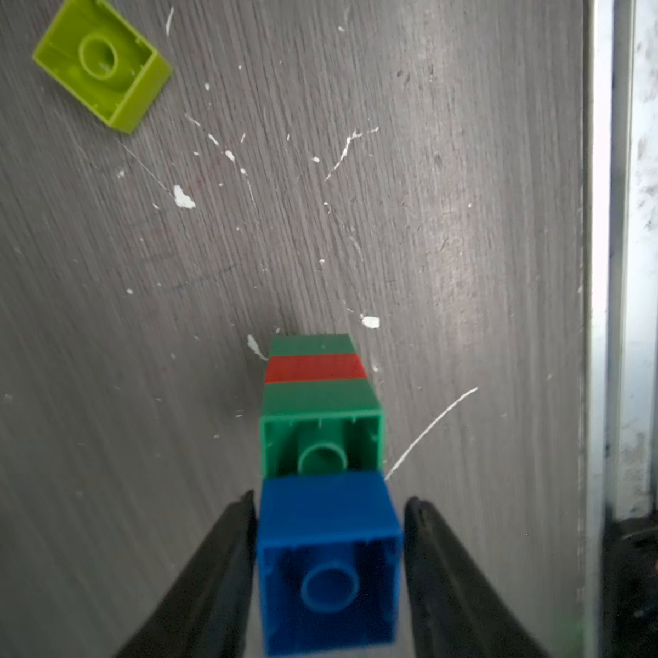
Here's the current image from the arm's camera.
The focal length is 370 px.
Does the metal rail at x=642, y=284 appear on the right-hand side relative to the gripper? Reply YES or NO.
YES
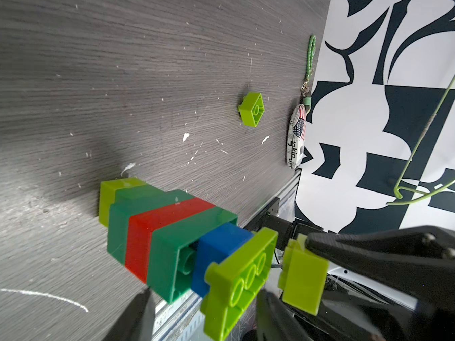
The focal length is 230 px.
Does the lime oblong brick at x=239, y=282 appear on the right-hand side relative to the gripper? Reply YES or NO.
YES
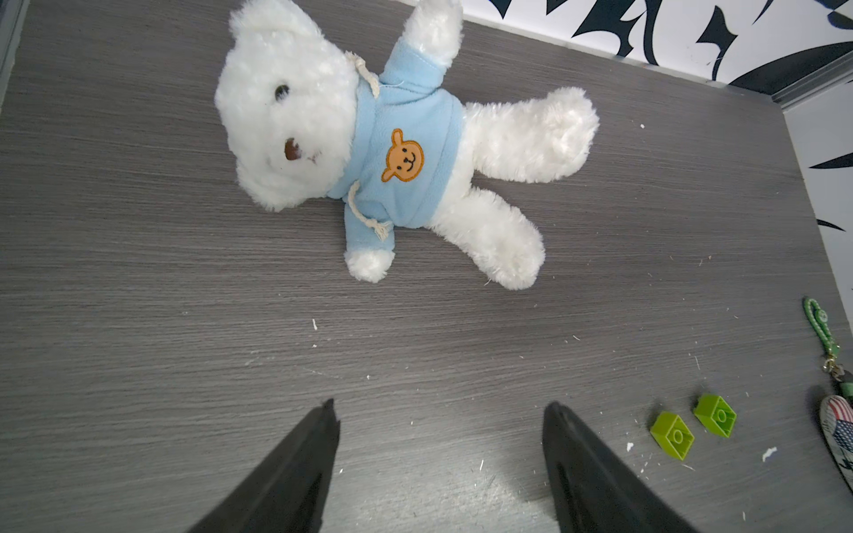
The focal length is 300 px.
Does the teddy bear at x=397, y=152 appear on the right-hand side relative to the gripper? Reply YES or NO.
NO
